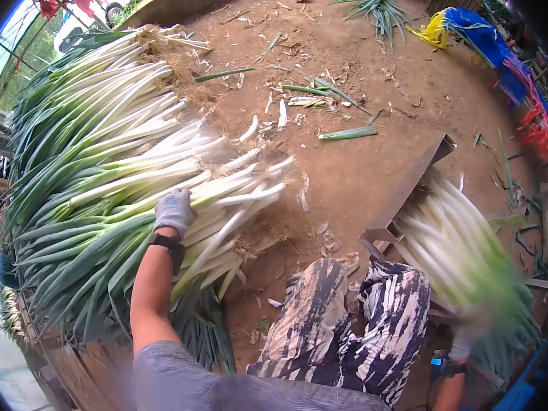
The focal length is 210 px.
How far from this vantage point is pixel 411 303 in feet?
0.89

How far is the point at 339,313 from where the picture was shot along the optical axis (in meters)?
0.35

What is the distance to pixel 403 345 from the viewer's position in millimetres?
255

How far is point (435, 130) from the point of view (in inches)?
26.05

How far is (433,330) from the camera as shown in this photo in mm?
538

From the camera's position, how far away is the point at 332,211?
71.3 cm

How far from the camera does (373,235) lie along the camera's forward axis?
47.9 centimetres

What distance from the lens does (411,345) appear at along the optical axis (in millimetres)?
253

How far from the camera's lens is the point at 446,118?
2.188ft
